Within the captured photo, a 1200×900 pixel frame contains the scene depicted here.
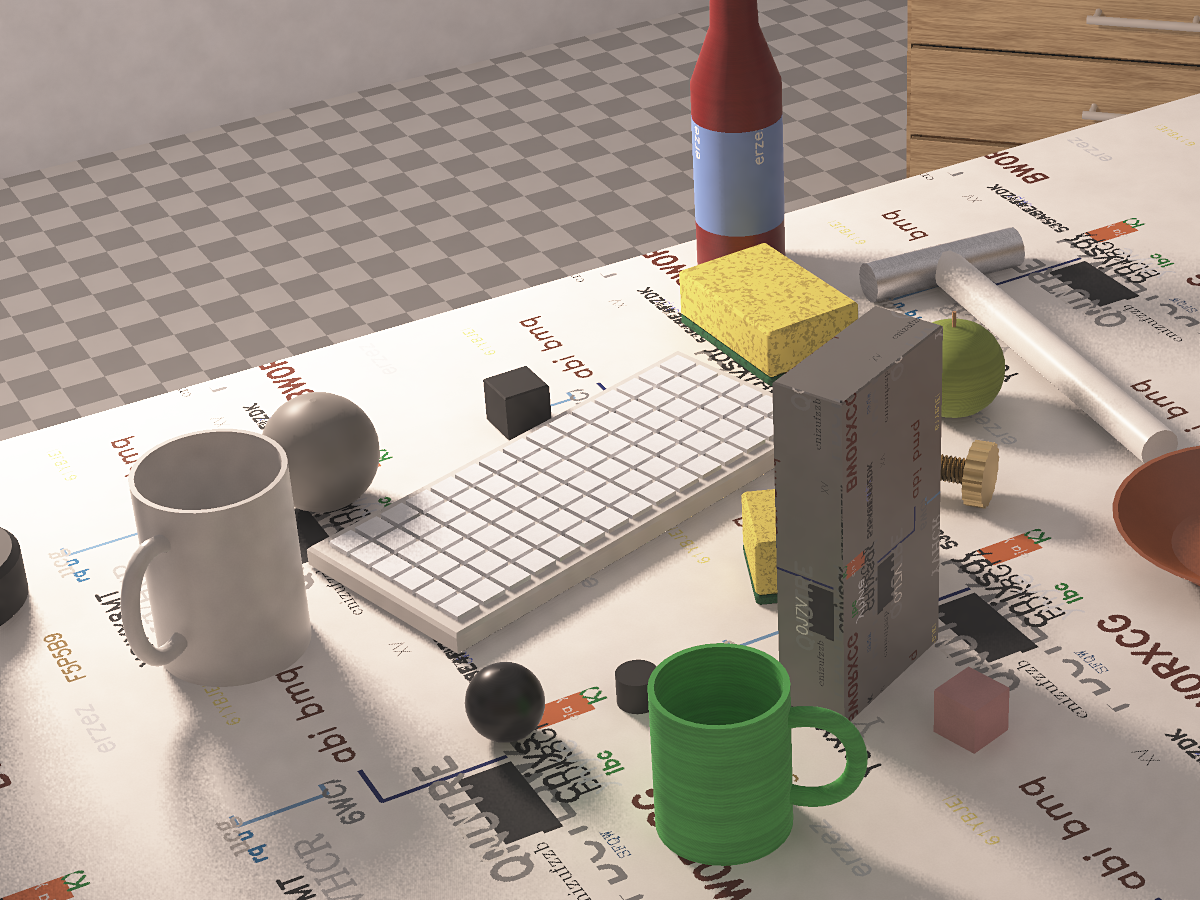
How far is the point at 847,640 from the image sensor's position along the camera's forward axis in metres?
1.30

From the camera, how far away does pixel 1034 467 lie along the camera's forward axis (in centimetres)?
152.5

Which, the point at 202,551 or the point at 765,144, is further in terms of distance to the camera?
the point at 765,144

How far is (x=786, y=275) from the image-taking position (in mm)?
1666

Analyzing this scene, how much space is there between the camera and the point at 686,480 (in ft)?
4.93

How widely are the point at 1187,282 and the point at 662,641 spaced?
0.52 metres

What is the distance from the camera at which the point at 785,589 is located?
130.4 centimetres

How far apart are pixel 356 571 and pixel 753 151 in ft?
1.39

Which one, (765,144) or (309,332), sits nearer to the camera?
(765,144)

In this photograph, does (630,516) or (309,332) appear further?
(309,332)

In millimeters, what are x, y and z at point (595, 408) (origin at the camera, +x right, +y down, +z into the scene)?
(-3, -25, 1578)

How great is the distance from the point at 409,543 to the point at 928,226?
51.8 centimetres

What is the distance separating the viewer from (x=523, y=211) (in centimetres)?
364.5

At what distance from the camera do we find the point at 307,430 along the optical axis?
1.48 metres

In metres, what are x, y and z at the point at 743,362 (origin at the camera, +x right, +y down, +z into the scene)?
(0.091, -0.056, 1.641)

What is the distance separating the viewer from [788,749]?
123.0 cm

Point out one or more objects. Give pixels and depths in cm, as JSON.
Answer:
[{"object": "keyboard", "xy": [557, 501], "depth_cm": 149.1}, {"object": "ball", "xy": [505, 702], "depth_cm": 130.4}]

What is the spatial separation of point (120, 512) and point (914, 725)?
1.664 feet
